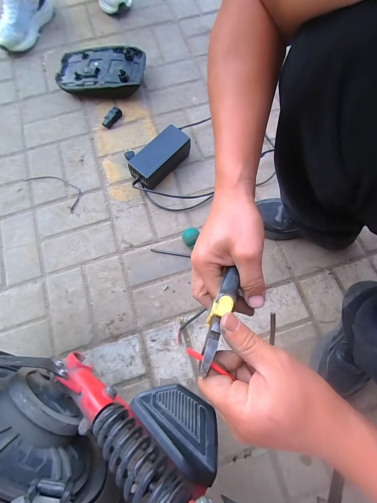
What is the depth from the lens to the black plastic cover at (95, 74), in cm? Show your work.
Opposite edges: (56, 73), (144, 73)
True span across the line of sight: about 27.7 cm
Apparent span = 144 - 56 = 88 px
Focal length: about 230 px
Distance = focal length * true span / apparent span = 230 * 27.7 / 88 = 72.4 cm
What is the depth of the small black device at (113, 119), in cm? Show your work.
Opposite edges: (120, 108), (103, 126)
True span across the line of sight: about 7.4 cm
Apparent span = sqrt((120 - 103)^2 + (126 - 108)^2) = 25 px
Distance = focal length * true span / apparent span = 230 * 7.4 / 25 = 68.1 cm
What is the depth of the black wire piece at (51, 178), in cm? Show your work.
Opposite edges: (23, 179), (73, 213)
True span across the line of sight: about 16.8 cm
Apparent span = sqrt((73 - 23)^2 + (213 - 179)^2) = 60 px
Distance = focal length * true span / apparent span = 230 * 16.8 / 60 = 64.4 cm
